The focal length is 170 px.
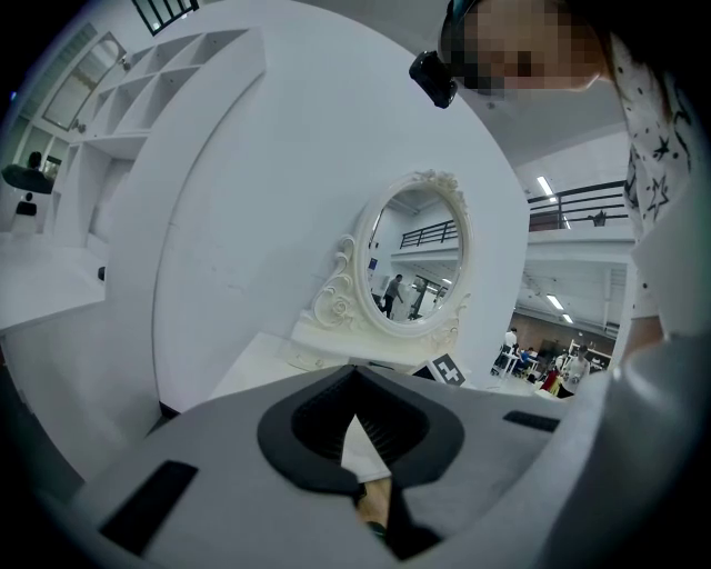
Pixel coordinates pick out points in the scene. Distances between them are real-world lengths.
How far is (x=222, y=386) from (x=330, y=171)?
70.6 cm

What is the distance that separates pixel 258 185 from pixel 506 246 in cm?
127.7

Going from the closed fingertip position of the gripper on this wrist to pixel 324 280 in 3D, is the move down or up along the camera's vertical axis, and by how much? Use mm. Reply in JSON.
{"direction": "up", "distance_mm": 69}

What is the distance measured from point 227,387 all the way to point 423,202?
2.808 feet

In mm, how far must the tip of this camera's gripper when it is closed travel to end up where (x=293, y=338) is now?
377

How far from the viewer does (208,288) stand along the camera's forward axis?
501 mm

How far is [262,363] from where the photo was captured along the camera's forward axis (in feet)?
1.30

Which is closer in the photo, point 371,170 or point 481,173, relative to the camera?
point 371,170

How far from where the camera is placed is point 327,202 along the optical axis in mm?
552

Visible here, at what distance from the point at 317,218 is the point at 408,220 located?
1.149 ft

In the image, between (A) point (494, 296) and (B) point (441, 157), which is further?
(A) point (494, 296)

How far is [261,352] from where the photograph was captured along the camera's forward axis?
439 millimetres

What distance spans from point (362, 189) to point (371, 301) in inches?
16.25

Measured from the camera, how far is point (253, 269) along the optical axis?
0.53m

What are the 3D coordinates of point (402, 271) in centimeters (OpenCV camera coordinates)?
(18.8, -5.3, 64.7)

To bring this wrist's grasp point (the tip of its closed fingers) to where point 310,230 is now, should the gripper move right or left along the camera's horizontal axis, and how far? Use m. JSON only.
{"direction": "left", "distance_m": 0.161}

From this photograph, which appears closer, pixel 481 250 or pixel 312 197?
pixel 312 197

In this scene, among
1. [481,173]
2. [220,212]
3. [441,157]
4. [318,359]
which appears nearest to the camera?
[318,359]

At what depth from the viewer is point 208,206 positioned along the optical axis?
46.4 centimetres

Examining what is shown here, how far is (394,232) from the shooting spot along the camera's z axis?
617 mm

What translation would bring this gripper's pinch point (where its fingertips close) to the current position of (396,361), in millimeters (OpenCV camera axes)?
(126, 197, 402)

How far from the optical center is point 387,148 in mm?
566

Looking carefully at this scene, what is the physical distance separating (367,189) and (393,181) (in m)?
0.10

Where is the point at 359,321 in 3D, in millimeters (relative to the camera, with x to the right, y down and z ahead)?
(16, 131, 587)

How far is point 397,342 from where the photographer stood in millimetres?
623

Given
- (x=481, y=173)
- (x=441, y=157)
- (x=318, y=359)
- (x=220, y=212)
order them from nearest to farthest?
(x=318, y=359) < (x=220, y=212) < (x=441, y=157) < (x=481, y=173)

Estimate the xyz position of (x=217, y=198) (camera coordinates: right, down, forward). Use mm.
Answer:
(-501, -316, 469)
